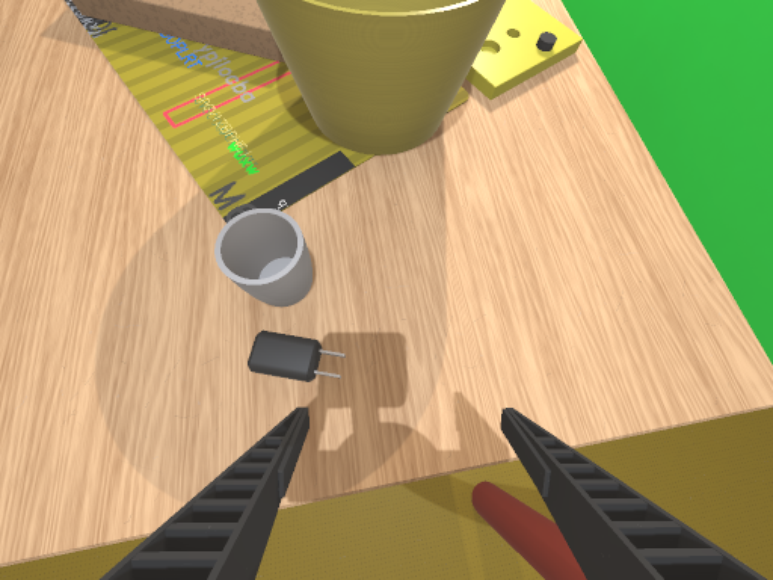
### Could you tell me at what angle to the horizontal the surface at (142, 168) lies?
0 deg.

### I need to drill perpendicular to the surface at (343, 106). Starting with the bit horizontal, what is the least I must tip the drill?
13 deg.

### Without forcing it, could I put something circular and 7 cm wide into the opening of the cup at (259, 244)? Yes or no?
No.

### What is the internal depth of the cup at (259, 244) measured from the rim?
5 cm.

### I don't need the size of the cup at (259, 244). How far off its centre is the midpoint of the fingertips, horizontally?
12 cm.

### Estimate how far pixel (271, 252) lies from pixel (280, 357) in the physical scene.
7 cm.

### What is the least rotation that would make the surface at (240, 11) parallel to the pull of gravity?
90 deg.

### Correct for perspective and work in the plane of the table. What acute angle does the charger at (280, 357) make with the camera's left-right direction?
10 deg.

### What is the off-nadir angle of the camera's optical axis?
21 deg.

